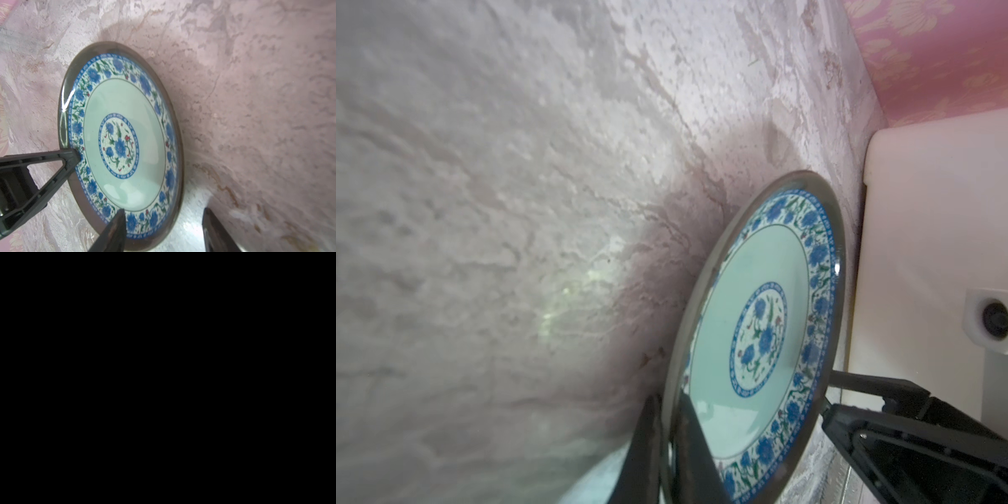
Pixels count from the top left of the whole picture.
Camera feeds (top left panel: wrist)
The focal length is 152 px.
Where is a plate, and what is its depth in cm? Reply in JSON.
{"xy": [124, 129], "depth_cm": 12.4}
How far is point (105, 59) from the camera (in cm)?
11.6
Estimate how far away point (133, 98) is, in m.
0.11
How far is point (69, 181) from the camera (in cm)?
16.5
